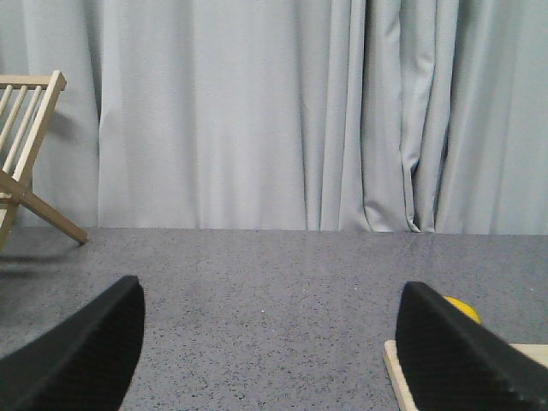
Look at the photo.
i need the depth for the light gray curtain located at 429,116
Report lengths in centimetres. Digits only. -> 69.8
